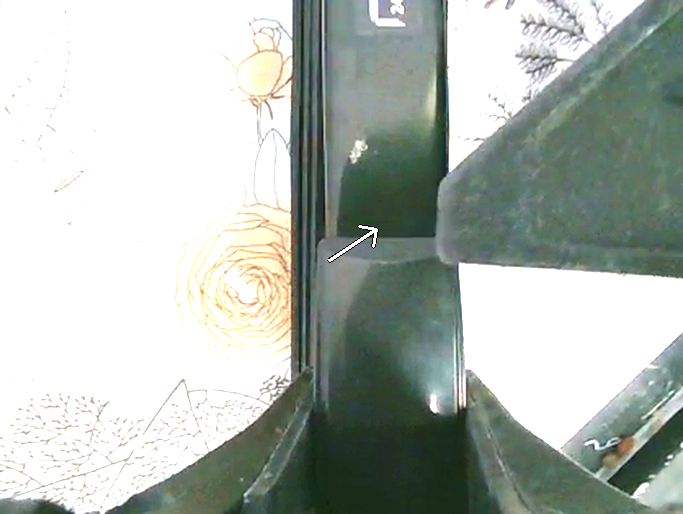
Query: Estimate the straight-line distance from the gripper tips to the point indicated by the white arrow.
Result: 0.045 metres from the fingertips.
